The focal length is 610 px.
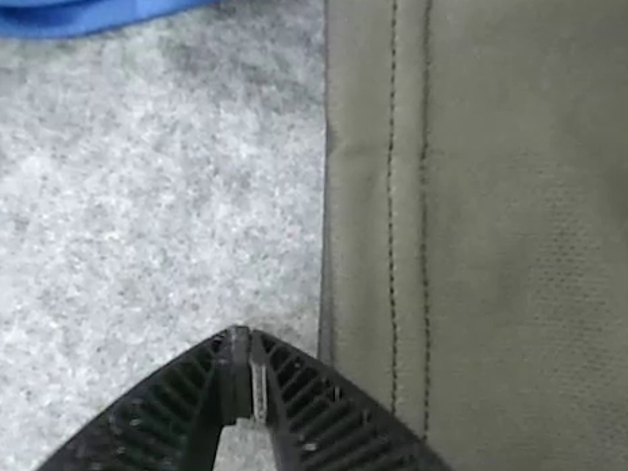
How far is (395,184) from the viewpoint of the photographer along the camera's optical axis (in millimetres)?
118

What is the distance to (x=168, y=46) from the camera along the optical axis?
120mm

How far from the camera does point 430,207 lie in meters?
0.119

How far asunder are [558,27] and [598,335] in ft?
0.193

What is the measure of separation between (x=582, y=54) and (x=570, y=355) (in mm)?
57

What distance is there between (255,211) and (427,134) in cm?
3.6

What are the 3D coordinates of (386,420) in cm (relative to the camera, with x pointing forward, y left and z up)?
(9.5, -1.1, -2.8)

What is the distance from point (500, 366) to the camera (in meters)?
0.121

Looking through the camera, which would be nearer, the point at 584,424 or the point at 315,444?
the point at 315,444

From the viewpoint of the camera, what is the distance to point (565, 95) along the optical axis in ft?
0.393

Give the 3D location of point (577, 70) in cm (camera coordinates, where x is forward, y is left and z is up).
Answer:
(12.0, -4.9, 3.1)

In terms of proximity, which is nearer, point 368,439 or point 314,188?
point 368,439

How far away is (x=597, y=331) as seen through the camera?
121 millimetres

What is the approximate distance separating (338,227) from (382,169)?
0.046 ft

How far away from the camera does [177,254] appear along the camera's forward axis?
12.3 cm

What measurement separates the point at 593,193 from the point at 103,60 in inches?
3.86

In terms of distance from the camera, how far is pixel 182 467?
87 millimetres

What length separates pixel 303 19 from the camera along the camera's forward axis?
12.1cm

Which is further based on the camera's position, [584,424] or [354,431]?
[584,424]

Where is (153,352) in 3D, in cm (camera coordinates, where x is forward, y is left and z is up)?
(12.4, 3.3, -2.4)
